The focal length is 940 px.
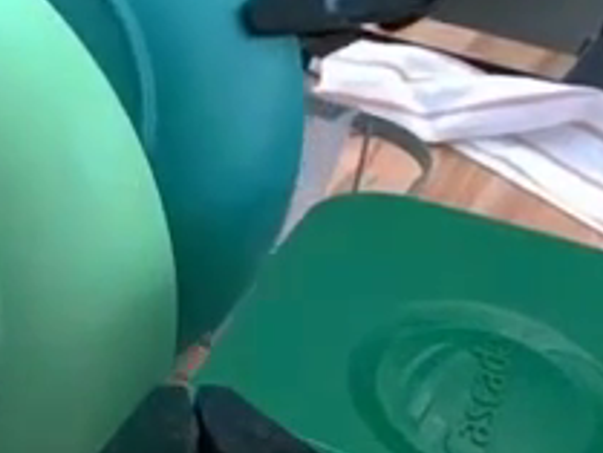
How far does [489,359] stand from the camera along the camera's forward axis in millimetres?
262

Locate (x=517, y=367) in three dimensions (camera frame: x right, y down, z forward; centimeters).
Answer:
(5.4, 3.7, 26.1)

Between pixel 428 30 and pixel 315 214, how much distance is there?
28.18 inches

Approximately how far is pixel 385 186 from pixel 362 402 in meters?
0.491

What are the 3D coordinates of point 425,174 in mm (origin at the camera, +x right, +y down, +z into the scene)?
(86, -37, 734)

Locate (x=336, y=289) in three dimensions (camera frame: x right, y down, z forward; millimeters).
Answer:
(8, 18, 272)

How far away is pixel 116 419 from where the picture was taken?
0.313 metres

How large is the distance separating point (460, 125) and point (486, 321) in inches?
19.78

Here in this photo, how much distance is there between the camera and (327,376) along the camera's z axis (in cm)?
24.4

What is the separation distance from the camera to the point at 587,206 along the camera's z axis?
71.8cm

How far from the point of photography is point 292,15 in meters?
0.375

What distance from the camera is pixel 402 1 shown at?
39.0 cm

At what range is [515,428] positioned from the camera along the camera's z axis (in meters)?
0.243

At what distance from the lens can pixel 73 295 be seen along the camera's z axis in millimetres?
289

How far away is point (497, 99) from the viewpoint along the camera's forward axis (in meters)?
0.760
